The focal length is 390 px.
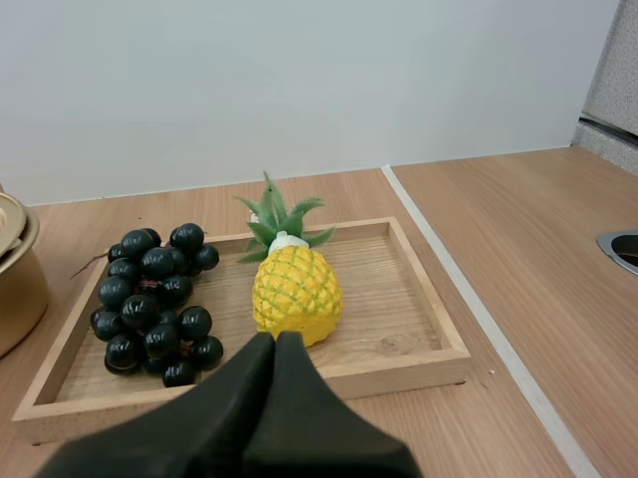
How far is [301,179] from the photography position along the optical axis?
48.0 cm

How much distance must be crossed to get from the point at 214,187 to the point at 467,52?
1.087 feet

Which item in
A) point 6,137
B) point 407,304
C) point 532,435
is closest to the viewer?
point 532,435

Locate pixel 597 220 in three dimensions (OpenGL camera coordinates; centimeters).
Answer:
(26.9, 2.2, -37.3)

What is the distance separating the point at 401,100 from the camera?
0.449 m

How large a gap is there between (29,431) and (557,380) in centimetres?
31.4

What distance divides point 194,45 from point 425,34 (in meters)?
0.241

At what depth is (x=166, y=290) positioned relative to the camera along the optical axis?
0.259 meters

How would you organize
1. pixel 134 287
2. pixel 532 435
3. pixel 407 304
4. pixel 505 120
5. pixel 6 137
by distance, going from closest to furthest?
1. pixel 532 435
2. pixel 134 287
3. pixel 407 304
4. pixel 6 137
5. pixel 505 120

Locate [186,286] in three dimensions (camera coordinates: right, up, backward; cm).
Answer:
(-9.2, -3.0, -26.4)

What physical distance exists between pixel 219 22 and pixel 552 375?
16.22 inches

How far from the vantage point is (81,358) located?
10.29 inches

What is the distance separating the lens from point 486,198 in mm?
417

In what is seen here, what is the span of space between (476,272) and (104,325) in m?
0.277

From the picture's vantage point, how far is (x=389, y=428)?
0.720ft

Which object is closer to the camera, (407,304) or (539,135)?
(407,304)

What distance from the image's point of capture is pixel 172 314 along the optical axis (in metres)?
0.248

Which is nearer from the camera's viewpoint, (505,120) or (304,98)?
(304,98)

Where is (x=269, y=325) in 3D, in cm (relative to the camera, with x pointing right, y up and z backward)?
(-3.1, -4.9, -23.1)

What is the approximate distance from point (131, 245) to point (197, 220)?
0.509 feet

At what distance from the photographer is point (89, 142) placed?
0.427 meters

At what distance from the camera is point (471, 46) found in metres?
0.425

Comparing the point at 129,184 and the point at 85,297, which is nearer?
the point at 85,297
